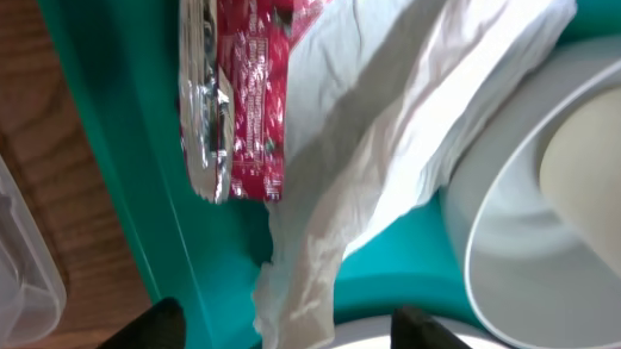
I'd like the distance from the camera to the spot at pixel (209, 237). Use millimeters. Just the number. 164
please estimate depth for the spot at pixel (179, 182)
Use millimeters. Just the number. 150
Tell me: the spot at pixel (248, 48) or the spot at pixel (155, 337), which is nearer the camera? spot at pixel (155, 337)
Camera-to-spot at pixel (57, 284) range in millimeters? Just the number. 164
